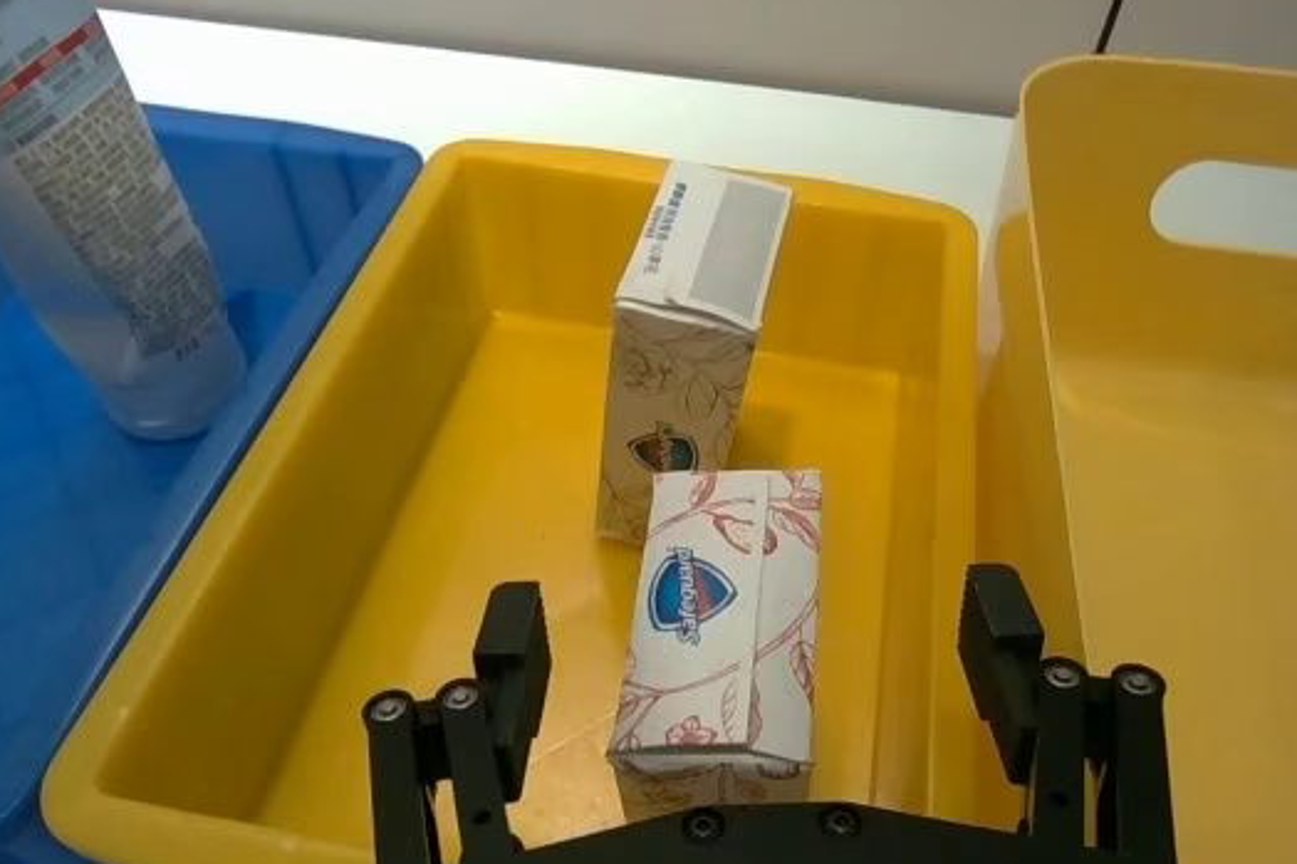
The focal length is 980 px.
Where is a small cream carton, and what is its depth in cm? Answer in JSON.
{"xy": [694, 288], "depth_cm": 22.5}
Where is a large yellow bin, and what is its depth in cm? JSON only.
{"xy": [1184, 501], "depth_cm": 33.1}
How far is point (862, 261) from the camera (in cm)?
32.1
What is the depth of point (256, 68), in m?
0.456
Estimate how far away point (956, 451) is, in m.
0.256
